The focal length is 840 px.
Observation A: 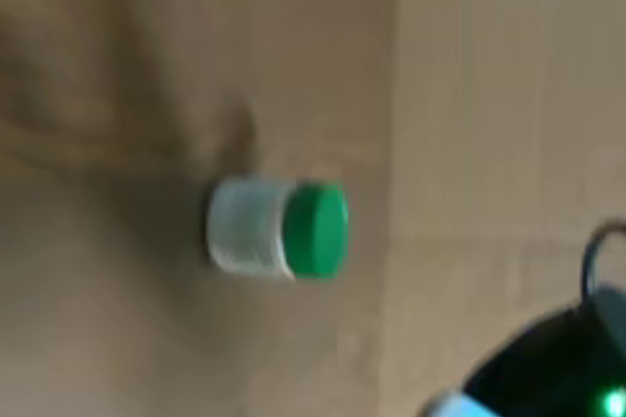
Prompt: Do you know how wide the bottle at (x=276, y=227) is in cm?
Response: approximately 7 cm

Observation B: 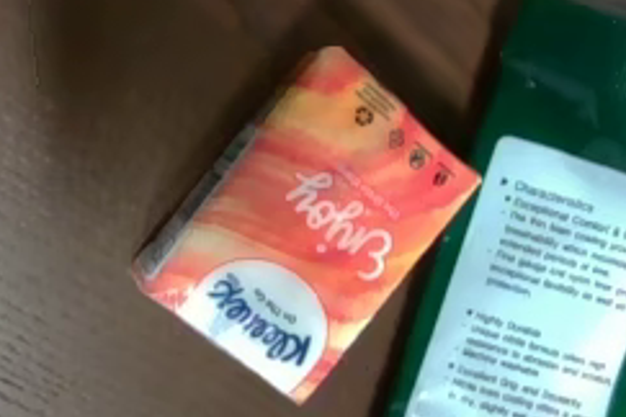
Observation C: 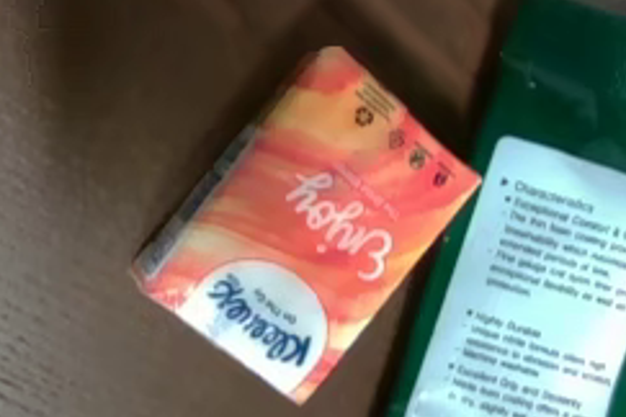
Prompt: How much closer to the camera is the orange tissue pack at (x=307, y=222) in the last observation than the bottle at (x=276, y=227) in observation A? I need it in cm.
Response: 36 cm

